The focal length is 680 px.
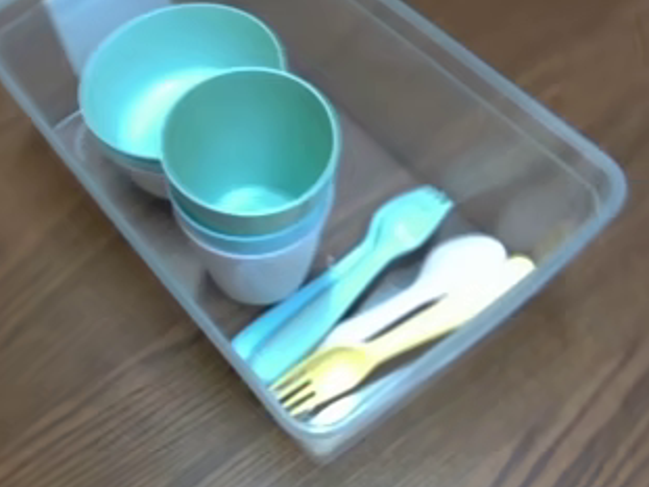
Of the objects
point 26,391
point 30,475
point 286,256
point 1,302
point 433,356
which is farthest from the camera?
point 1,302

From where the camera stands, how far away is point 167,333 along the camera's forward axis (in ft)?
1.250

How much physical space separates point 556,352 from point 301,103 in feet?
0.625

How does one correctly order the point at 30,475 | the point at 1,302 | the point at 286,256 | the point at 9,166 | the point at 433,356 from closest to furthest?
the point at 433,356 → the point at 286,256 → the point at 30,475 → the point at 1,302 → the point at 9,166

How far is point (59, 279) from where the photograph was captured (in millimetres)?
399

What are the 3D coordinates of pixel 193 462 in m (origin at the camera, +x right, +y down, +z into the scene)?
(-0.069, 0.115, 0.344)

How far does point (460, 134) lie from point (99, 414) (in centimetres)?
24.7

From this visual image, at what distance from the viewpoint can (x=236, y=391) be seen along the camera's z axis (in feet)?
1.193

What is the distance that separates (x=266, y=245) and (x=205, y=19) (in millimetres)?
193

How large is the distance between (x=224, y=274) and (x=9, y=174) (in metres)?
0.203

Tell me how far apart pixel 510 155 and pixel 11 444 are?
304 millimetres

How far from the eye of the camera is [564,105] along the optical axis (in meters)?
0.458

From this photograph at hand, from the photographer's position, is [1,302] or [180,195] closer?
[180,195]

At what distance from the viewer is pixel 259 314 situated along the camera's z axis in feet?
1.263

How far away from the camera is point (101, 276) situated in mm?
399

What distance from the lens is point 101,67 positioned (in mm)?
402

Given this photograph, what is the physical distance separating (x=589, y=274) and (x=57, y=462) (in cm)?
31.1

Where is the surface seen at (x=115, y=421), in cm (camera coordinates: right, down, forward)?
(-11.5, 9.7, 35.5)

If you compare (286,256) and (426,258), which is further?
(426,258)

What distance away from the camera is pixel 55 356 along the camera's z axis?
1.225ft

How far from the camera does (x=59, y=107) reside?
0.448 metres

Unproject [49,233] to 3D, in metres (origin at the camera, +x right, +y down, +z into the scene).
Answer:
(-0.176, -0.007, 0.415)
